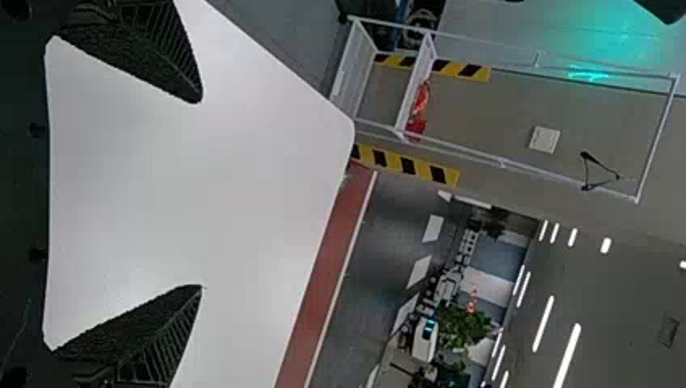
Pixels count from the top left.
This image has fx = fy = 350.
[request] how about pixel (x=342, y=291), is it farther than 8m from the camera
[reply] no
